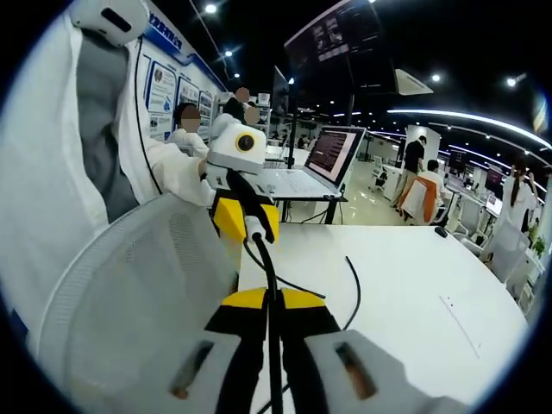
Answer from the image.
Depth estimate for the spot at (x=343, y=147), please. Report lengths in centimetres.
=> It's about 59.1 cm away.
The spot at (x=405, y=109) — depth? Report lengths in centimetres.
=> I'd say 320.1 cm.
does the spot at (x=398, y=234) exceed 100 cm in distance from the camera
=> No
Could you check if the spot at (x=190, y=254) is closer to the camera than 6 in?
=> No
